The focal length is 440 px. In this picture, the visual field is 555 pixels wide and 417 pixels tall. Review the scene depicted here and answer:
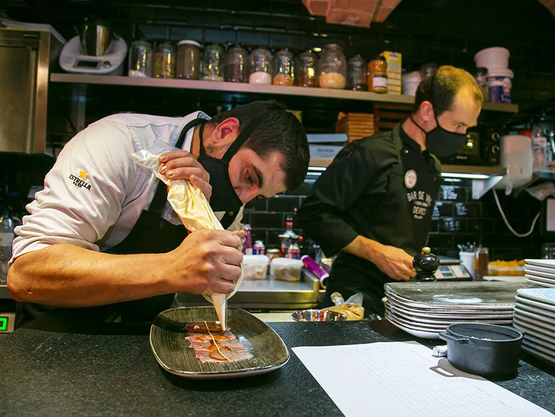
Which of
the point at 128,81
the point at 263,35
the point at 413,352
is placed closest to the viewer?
the point at 413,352

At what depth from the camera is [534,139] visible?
129 inches

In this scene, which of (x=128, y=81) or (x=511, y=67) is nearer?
(x=128, y=81)

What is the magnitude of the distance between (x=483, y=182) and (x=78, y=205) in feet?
10.1

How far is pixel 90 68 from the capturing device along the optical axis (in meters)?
2.58

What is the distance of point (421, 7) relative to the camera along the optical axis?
3342mm

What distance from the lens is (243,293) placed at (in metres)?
2.42

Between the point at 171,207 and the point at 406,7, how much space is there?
2865 millimetres

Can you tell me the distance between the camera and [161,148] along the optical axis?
125cm

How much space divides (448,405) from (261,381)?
31 cm

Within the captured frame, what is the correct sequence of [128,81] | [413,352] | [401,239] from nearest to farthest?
[413,352], [401,239], [128,81]

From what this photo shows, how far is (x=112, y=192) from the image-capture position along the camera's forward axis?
1150mm

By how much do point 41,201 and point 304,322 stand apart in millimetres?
737

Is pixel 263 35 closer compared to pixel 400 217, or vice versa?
pixel 400 217

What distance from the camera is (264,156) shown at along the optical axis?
4.34ft

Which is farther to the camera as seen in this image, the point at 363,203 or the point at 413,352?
the point at 363,203

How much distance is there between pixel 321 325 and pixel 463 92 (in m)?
1.58

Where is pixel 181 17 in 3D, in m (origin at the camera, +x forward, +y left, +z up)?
(3.09, 0.68, 1.35)

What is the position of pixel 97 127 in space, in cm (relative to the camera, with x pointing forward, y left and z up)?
(121, 50, 22)

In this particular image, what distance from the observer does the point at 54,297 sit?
40.1 inches

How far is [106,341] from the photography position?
94 cm

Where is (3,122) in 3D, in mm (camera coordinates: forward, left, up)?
(2531, 1595, 499)

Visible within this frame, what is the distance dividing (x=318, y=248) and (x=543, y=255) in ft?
5.72
